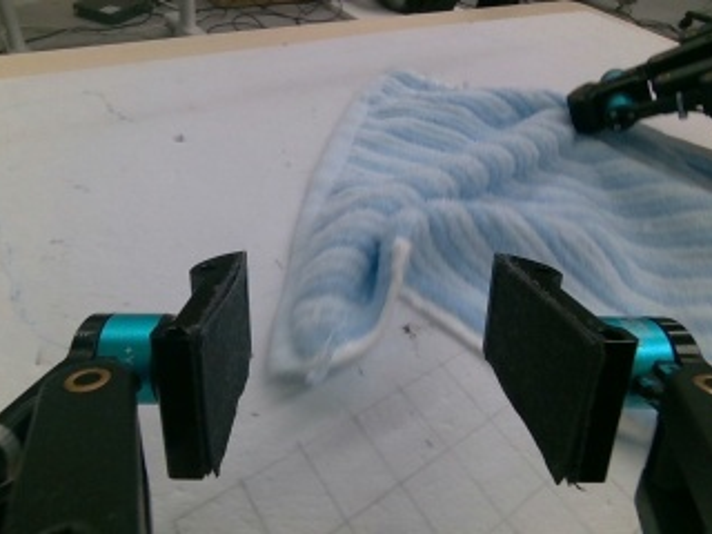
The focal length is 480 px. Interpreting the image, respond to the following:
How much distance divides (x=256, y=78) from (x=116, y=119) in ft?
0.314

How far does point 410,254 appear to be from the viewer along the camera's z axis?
199 mm

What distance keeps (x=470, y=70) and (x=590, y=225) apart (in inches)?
7.71

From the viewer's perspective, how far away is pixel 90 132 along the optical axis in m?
0.232

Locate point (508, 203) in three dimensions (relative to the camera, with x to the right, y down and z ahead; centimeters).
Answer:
(7.4, -3.1, 24.2)

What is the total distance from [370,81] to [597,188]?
158 mm

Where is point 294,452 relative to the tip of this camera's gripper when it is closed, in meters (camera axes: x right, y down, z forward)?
(-0.020, 0.048, 0.027)

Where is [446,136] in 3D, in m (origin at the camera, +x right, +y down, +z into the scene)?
(0.051, -0.074, 0.279)

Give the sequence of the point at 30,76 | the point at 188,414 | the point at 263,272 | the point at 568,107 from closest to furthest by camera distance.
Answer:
the point at 188,414 < the point at 263,272 < the point at 30,76 < the point at 568,107

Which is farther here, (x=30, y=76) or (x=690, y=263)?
(x=30, y=76)

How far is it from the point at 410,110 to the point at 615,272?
0.148 m

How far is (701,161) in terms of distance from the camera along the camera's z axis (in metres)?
0.294

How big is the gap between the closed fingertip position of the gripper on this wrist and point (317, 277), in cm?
7.7

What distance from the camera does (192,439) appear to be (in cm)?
7.2

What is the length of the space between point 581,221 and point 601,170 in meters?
0.061

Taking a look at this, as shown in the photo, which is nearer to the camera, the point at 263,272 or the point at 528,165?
the point at 263,272

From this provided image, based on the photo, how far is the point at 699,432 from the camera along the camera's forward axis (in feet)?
0.196

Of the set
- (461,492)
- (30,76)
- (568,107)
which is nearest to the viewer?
(461,492)

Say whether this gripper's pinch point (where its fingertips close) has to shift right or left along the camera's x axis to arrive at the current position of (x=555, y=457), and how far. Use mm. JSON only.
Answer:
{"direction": "right", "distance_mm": 30}

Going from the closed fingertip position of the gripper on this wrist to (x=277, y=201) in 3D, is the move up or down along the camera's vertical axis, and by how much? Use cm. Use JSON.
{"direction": "up", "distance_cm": 3.7}

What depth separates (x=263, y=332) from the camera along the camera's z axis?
0.168 meters

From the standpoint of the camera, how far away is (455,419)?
0.159 m

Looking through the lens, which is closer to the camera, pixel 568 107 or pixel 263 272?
pixel 263 272

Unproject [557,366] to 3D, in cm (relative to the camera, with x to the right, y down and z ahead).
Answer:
(3.2, 1.6, 8.0)

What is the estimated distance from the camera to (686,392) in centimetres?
6.6

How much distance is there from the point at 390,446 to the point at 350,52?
11.92 inches

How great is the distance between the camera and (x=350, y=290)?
7.36 inches
